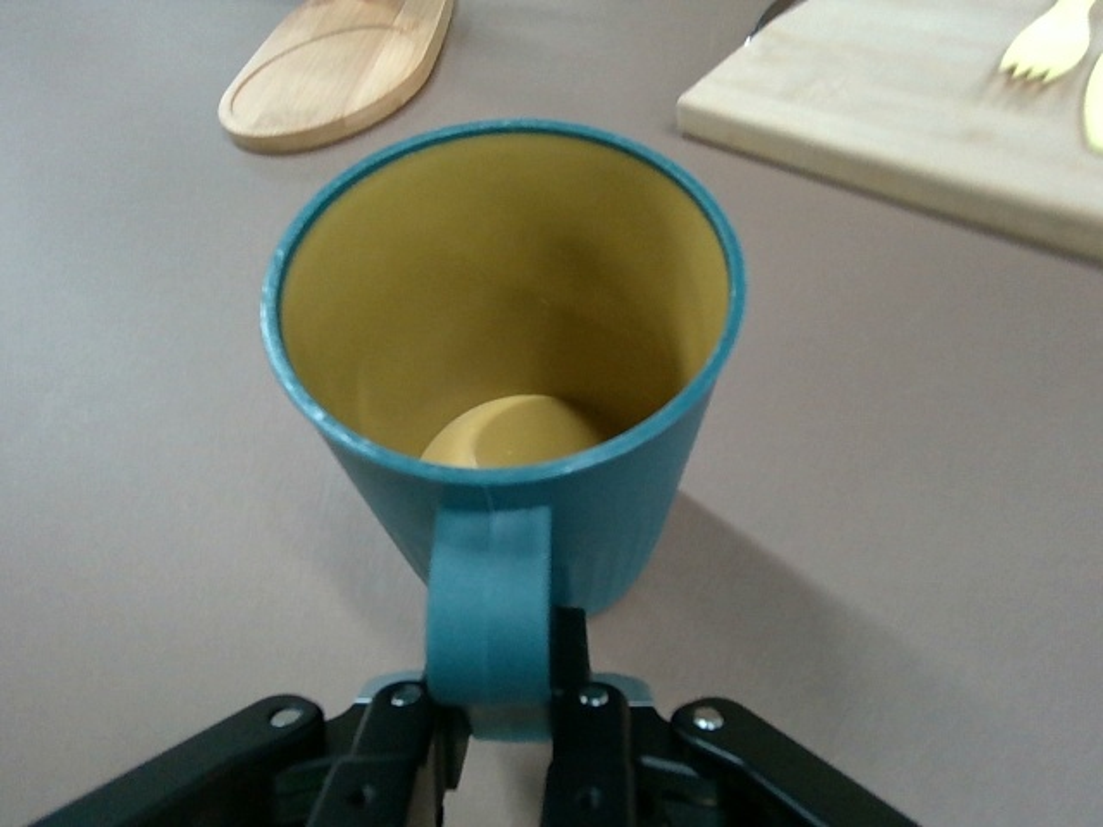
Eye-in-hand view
Looking at the handle, how wide is it?
[a] 34 mm [b] 18 mm
Answer:
b
Which is at less depth: the cup or the handle?
[a] the cup [b] the handle
Answer:
b
From the image, estimate how long the handle really is.
[a] 29 mm [b] 16 mm [c] 9 mm
Answer:
a
